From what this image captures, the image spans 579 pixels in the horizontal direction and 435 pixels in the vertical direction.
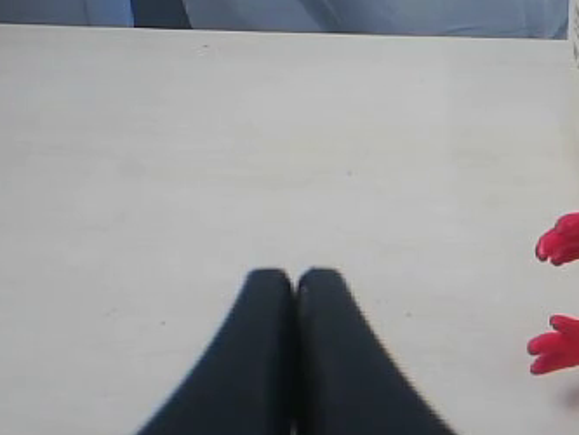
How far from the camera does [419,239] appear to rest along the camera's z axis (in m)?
0.460

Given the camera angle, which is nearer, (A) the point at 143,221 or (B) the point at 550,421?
(B) the point at 550,421

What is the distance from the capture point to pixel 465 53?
64.4 centimetres

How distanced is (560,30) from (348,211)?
0.436m

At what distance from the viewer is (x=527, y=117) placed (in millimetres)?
562

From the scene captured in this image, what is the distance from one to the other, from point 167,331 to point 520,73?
340mm

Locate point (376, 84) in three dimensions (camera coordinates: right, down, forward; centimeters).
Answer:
(6.3, -9.5, 60.9)

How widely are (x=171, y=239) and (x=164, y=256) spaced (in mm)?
15

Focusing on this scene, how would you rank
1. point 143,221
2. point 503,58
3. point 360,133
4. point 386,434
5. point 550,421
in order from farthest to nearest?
point 503,58 → point 360,133 → point 143,221 → point 550,421 → point 386,434

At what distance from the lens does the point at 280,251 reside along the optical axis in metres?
0.457

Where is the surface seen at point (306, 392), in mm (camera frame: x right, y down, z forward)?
(2, 19, 98)

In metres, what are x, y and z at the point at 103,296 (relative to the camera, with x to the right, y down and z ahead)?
(-0.092, 0.038, 0.432)

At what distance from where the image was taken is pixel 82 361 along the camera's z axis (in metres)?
0.398

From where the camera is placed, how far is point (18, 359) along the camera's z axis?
40.1 centimetres

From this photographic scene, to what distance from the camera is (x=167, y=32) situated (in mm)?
700

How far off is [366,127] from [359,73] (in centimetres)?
7.9

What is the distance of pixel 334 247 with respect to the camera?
1.502 ft

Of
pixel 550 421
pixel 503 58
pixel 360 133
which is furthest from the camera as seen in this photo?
pixel 503 58

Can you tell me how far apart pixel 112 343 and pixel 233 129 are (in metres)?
0.199

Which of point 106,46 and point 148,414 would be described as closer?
point 148,414

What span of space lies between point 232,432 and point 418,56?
0.591m

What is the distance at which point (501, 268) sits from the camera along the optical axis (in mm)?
440

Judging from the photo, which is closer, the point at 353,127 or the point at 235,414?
the point at 235,414
